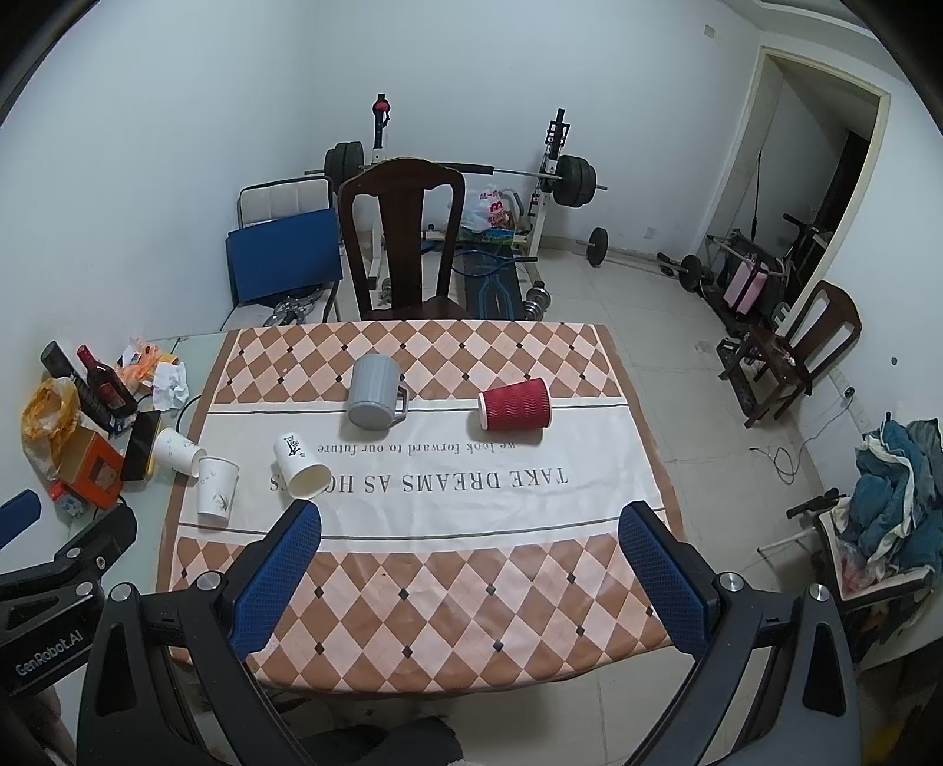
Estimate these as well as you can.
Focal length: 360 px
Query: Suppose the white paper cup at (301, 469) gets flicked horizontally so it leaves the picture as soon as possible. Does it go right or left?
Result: left
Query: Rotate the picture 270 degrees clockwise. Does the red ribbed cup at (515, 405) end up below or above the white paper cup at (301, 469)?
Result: above
